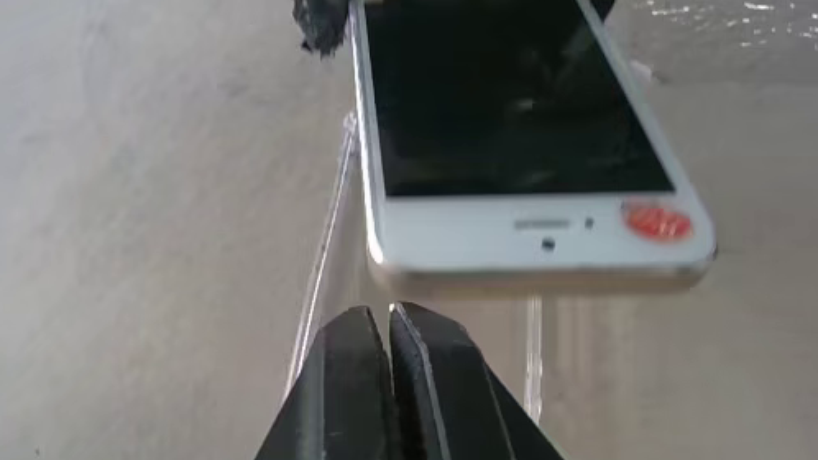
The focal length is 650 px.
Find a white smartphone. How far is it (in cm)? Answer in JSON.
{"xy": [569, 189], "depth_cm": 12.2}
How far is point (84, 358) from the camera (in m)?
0.17
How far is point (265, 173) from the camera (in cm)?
20.3
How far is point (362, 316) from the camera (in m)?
0.09
